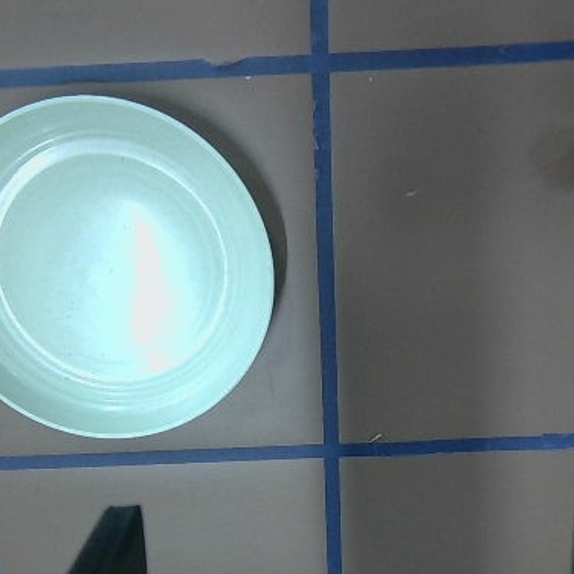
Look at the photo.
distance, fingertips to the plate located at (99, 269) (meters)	0.310
